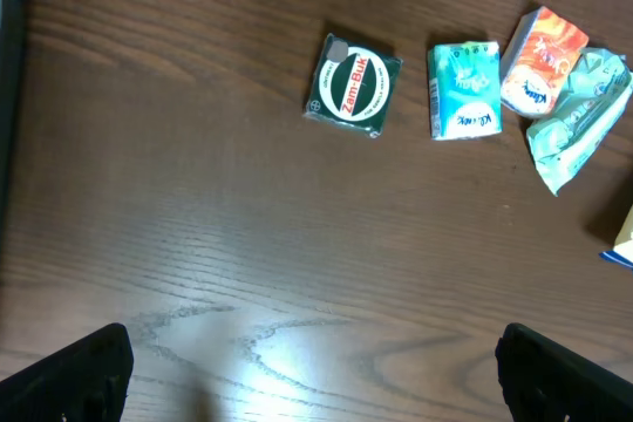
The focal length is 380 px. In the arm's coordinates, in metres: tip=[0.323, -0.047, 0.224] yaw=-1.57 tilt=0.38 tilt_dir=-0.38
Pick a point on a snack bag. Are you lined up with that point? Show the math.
Snack bag: pixel (549, 41)
Spot straight below the gripper: (269, 222)
Gap right in the picture ≈ 0.222 m
Gap up in the picture ≈ 0.150 m
Picture right, in the arm's axes = (cos(yaw), sin(yaw)) = (cos(-1.57), sin(-1.57)) = (0.001, -1.000)
Picture up, in the arm's axes = (-sin(yaw), cos(yaw)) = (1.000, 0.001)
Move = gap right × picture right + gap up × picture up = 0.222 × (0.001, -1.000) + 0.150 × (1.000, 0.001) = (0.150, -0.222) m
Target = tip + move = (0.323, -0.047) + (0.150, -0.222) = (0.473, -0.269) m
Distance to move = √(0.150² + (-0.222)²) = 0.268 m
Lined up (within 0.02 m)? 0.268 ≥ 0.02, so no
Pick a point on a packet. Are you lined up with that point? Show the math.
Packet: pixel (463, 63)
Spot straight below the gripper: (269, 222)
Gap right in the picture ≈ 0.151 m
Gap up in the picture ≈ 0.130 m
Picture right, in the arm's axes = (cos(yaw), sin(yaw)) = (cos(-1.57), sin(-1.57)) = (0.001, -1.000)
Picture up, in the arm's axes = (-sin(yaw), cos(yaw)) = (1.000, 0.001)
Move = gap right × picture right + gap up × picture up = 0.151 × (0.001, -1.000) + 0.130 × (1.000, 0.001) = (0.130, -0.151) m
Target = tip + move = (0.323, -0.047) + (0.130, -0.151) = (0.453, -0.198) m
Distance to move = √(0.130² + (-0.151)²) = 0.199 m
Lined up (within 0.02 m)? 0.199 ≥ 0.02, so no
